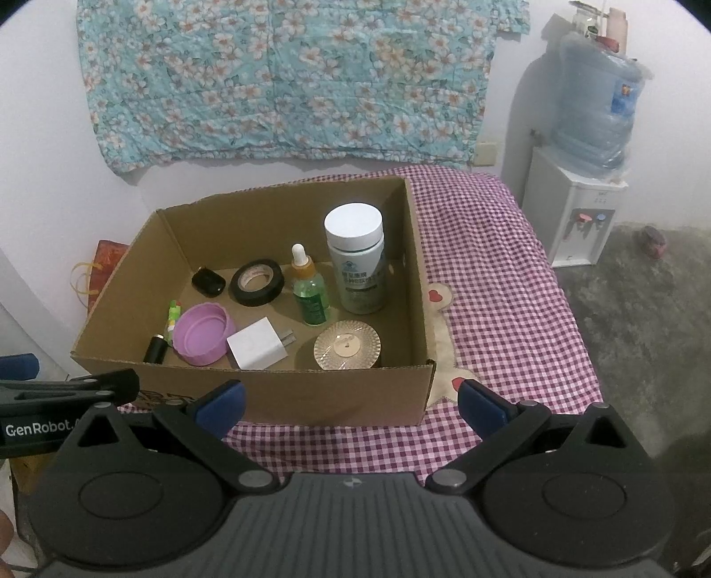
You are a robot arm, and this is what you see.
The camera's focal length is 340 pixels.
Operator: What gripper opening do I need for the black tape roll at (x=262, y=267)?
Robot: around 6.5 cm
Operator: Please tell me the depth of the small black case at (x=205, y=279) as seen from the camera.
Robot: around 39.2 cm
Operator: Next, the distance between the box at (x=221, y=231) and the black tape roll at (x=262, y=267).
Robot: around 6.8 cm
